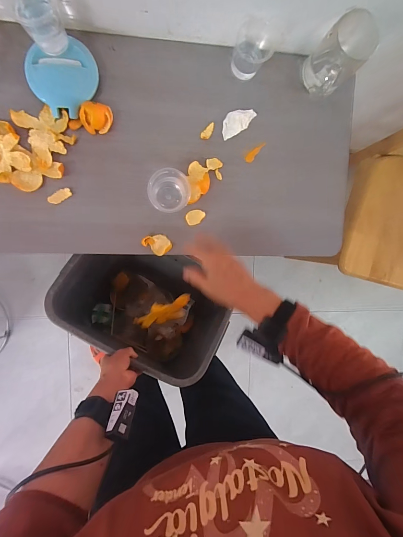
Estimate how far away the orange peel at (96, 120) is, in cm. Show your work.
Opposite edges: (78, 117), (113, 117)
Actual size ≈ 6.3 cm
Apparent size = 113 - 78 = 35 px
Focal length ≈ 270 px
Distance from the camera = focal length × actual size / apparent size = 270 × 6.3 / 35 = 48.6 cm
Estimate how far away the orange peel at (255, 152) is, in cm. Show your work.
Opposite edges: (263, 143), (248, 163)
Actual size ≈ 5.1 cm
Apparent size = √((263 - 248)² + (163 - 143)²) = 25 px
Distance from the camera = focal length × actual size / apparent size = 270 × 5.1 / 25 = 55.1 cm
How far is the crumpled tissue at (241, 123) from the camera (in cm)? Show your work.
Opposite edges: (222, 135), (256, 113)
Actual size ≈ 8.2 cm
Apparent size = √((256 - 222)² + (135 - 113)²) = 40 px
Distance from the camera = focal length × actual size / apparent size = 270 × 8.2 / 40 = 55.4 cm
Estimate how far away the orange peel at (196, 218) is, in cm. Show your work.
Opposite edges: (185, 217), (205, 216)
Actual size ≈ 4.2 cm
Apparent size = √((205 - 185)² + (217 - 216)²) = 20 px
Distance from the camera = focal length × actual size / apparent size = 270 × 4.2 / 20 = 56.7 cm
